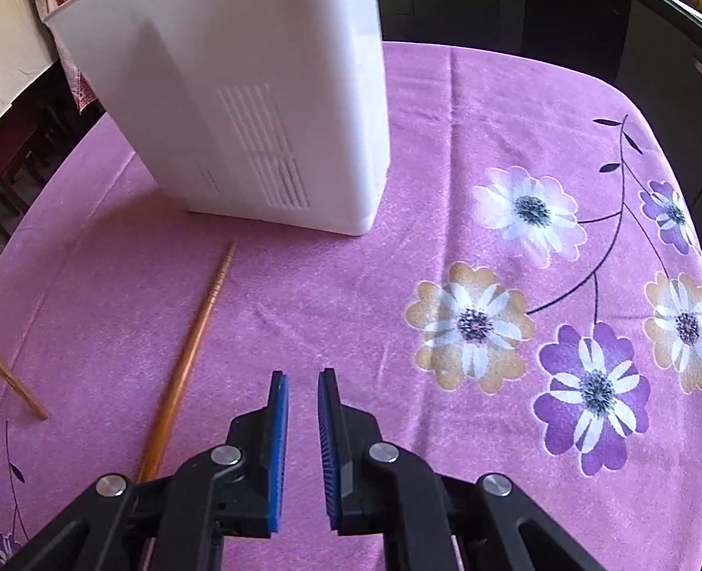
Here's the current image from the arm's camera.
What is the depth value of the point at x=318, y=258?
19.5 centimetres
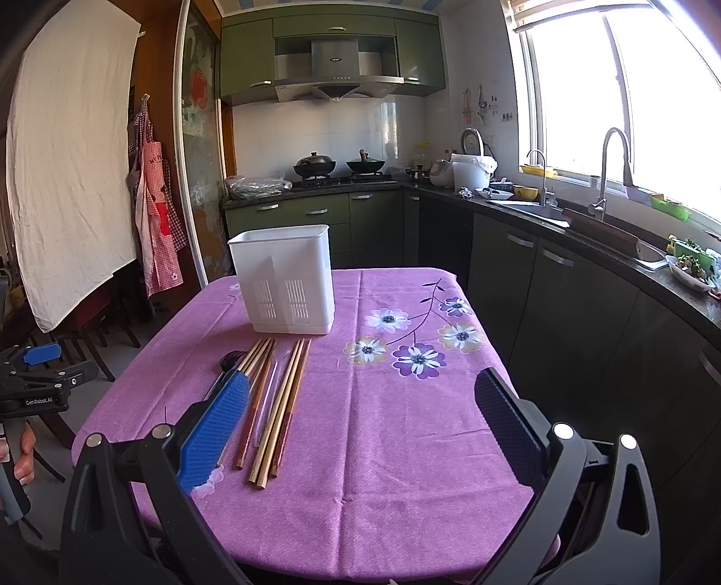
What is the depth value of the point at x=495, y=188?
129.2 centimetres
